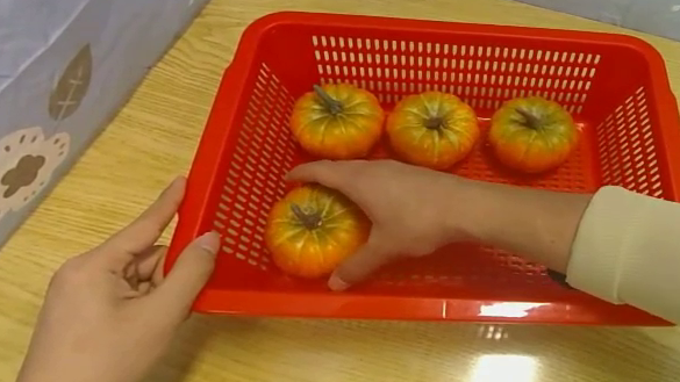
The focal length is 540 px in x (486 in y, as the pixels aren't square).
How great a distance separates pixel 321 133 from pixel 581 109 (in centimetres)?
23.9

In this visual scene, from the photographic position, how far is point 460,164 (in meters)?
0.48

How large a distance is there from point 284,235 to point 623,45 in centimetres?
32.1

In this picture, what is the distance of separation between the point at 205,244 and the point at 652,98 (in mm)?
342

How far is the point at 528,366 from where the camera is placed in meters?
0.41

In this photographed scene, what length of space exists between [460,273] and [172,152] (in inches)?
11.28

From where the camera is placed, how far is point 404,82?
1.609 feet

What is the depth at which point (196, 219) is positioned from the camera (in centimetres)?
39.0

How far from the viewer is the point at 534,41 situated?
1.438 ft

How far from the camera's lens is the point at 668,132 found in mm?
364

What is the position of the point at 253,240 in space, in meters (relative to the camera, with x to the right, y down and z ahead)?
(-0.061, 0.040, 0.444)

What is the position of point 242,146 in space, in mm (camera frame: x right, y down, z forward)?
(-69, -37, 433)

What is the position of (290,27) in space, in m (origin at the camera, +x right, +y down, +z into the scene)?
(-0.040, -0.150, 0.465)

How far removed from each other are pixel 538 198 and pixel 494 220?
3.1 cm

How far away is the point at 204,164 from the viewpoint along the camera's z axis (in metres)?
0.41

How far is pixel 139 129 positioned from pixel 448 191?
0.33m

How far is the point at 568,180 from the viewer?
0.47m

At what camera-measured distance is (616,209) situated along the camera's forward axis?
27.5 centimetres
